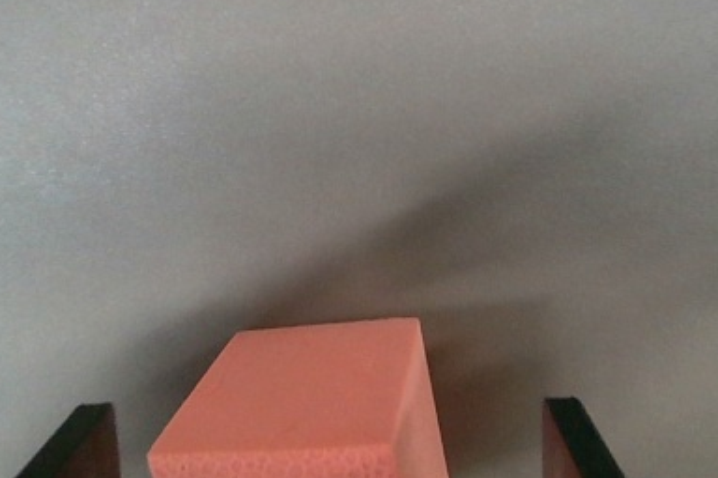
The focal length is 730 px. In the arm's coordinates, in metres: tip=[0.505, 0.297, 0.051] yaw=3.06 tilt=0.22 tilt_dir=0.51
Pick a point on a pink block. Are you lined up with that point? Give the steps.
Pink block: at (298, 469)
Where the gripper would land: (376, 300)
Offset right in the image ≈ -0.008 m
Offset up in the image ≈ -0.013 m
Image right, in the arm's axes = (cos(yaw), sin(yaw)) = (cos(3.06), sin(3.06)) = (-0.997, 0.082)
Image up, in the arm's axes = (-sin(yaw), cos(yaw)) = (-0.082, -0.997)
Move = offset right × image right + offset up × image up = -0.008 × (-0.997, 0.082) + (-0.013) × (-0.082, -0.997) = (0.009, 0.012) m
Goal = tip + move = (0.505, 0.297) + (0.009, 0.012) = (0.514, 0.309) m
Distance to move = √(0.009² + 0.012²) = 0.015 m
Lined up (within 0.02 m)? 0.015 < 0.02, so yes
